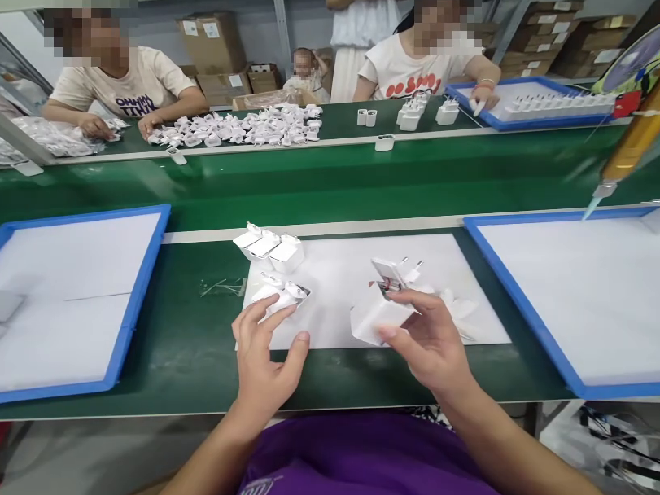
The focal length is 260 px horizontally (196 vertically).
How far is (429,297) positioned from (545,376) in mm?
283

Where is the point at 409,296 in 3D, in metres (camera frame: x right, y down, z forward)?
(0.069, 0.057, 0.236)

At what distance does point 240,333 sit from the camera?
0.277 metres

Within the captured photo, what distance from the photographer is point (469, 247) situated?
1.571 ft

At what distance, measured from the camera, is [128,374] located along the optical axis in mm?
349

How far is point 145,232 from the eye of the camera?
0.490 metres

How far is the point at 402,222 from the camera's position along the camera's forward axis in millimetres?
538

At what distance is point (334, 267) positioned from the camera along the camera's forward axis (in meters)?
0.454

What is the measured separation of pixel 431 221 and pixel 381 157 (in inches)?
14.85

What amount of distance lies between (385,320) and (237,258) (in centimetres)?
34.7

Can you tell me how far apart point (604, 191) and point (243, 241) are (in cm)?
49.6

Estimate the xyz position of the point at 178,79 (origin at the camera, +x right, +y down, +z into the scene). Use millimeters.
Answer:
(-545, -796, 919)

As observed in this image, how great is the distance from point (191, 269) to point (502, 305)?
0.516 meters

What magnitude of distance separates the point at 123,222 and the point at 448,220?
64.8 cm

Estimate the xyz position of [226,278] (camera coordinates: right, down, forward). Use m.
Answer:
(-0.182, 0.071, 0.451)

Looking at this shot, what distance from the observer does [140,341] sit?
37.9 centimetres

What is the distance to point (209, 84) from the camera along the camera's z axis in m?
2.374

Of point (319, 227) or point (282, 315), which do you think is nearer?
point (282, 315)

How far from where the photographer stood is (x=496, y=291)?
0.416 m
